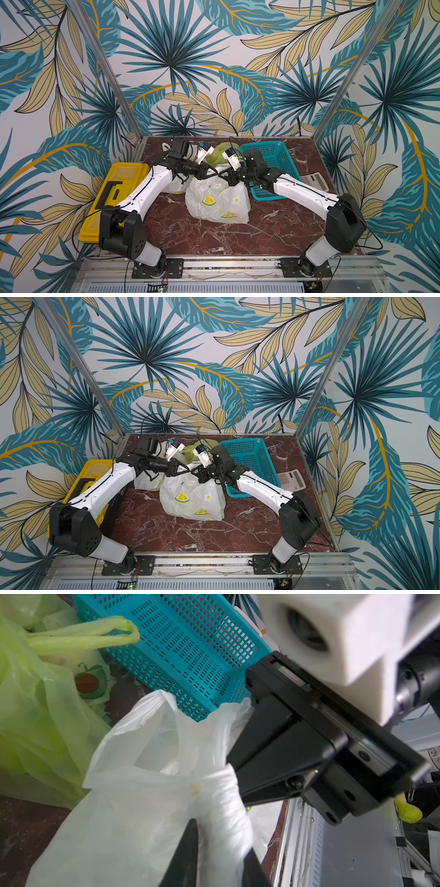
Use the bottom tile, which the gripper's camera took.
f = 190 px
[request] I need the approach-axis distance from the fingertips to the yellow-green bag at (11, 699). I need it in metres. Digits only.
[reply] 0.073
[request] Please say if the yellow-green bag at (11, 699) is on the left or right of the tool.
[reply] left
